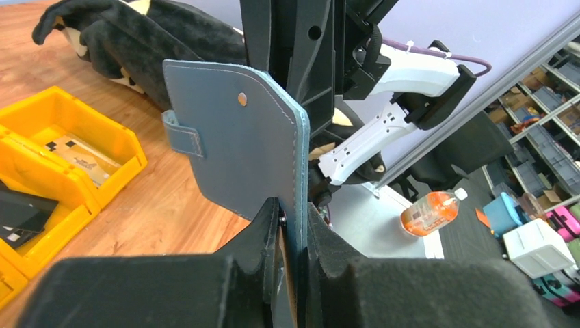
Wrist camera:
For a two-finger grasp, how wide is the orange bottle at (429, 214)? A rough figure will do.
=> around 0.10 m
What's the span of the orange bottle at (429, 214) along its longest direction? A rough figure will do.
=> around 0.21 m
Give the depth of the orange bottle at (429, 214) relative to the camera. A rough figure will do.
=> around 0.86 m
